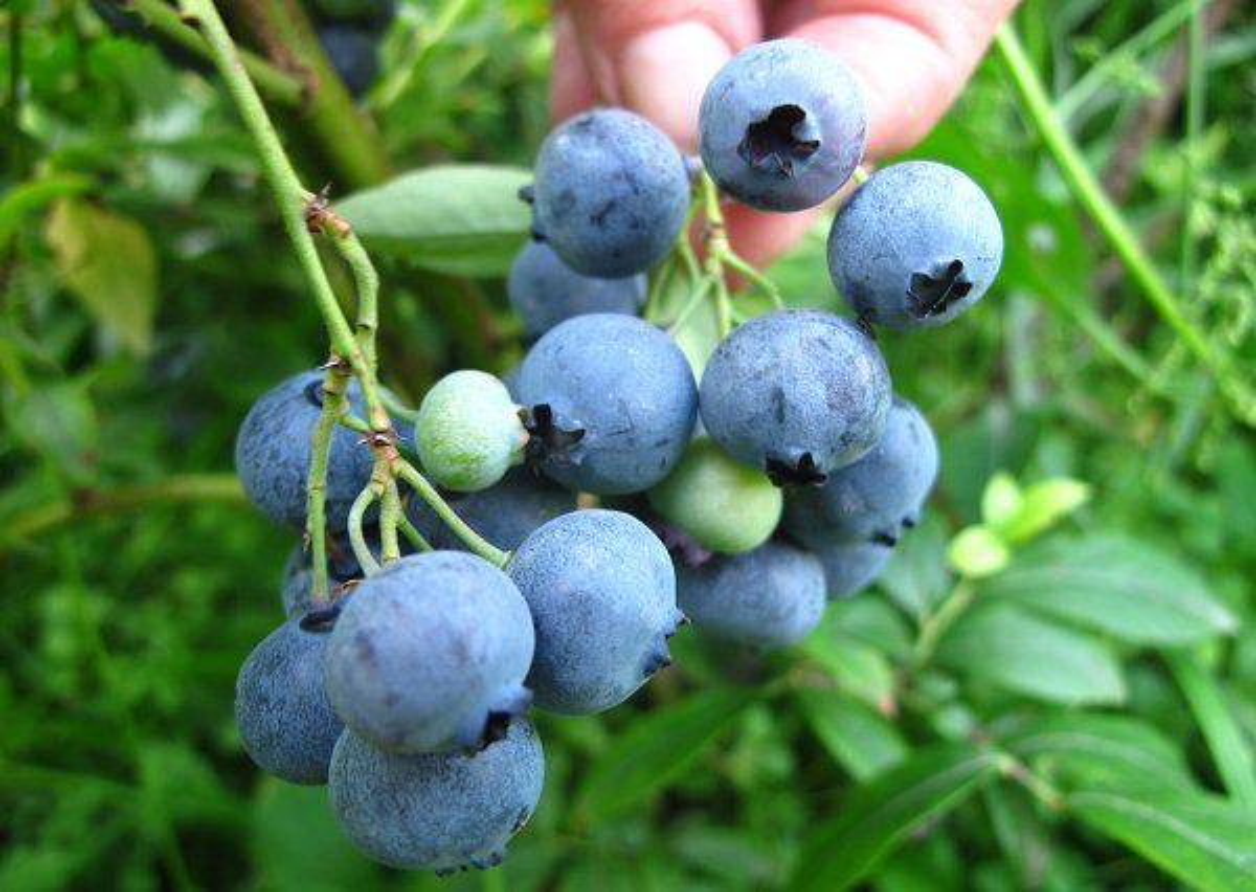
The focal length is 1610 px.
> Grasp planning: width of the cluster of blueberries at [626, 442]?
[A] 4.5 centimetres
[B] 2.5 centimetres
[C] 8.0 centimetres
[A] 4.5 centimetres
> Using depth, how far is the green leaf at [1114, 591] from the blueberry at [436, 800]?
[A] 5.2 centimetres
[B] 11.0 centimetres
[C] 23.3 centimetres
[B] 11.0 centimetres
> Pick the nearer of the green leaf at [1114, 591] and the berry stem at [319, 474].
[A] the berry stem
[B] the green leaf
[A] the berry stem
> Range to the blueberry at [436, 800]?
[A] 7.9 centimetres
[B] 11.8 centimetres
[B] 11.8 centimetres
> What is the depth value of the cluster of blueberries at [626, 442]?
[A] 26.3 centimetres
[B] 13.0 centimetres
[B] 13.0 centimetres
